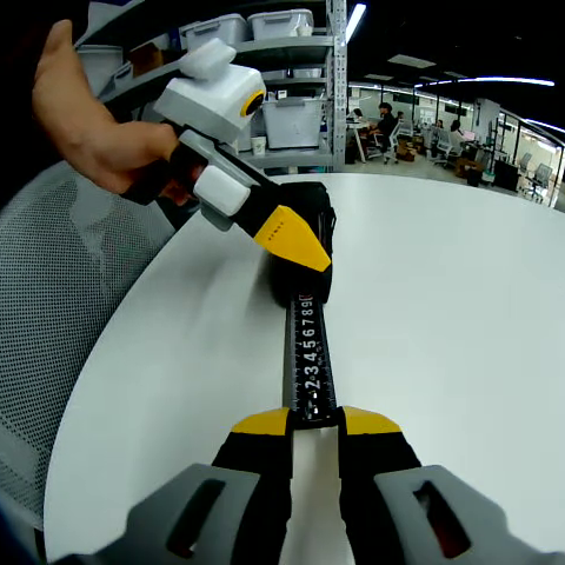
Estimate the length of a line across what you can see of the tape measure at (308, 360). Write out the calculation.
Actual span ≈ 2.3 cm
Endpoints: (289, 361), (329, 359)
Apparent span = √((329 − 289)² + (361 − 359)²) = 40 px
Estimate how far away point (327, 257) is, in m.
0.175
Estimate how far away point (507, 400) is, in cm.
12.4
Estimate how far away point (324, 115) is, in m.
1.026
